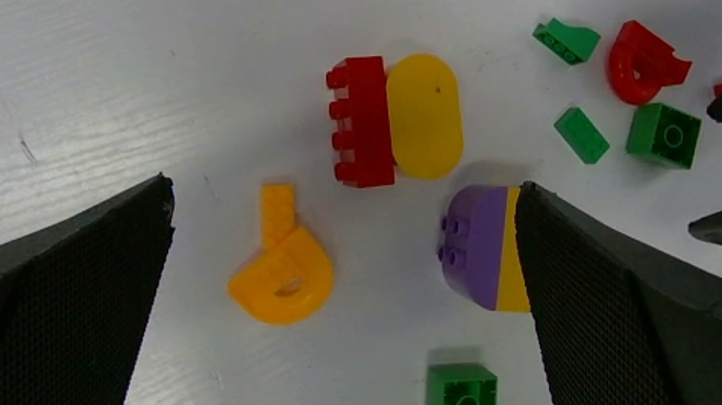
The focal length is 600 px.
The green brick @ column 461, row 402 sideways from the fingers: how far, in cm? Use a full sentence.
Lining my fingers up with the green brick @ column 461, row 402 takes a sideways move of 5.7 cm right.
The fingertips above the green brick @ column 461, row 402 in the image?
Yes.
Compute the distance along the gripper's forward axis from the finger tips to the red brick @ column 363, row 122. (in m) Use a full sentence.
Along the gripper's pointing direction, the red brick @ column 363, row 122 lies ahead of the fingertips by 0.103 m.
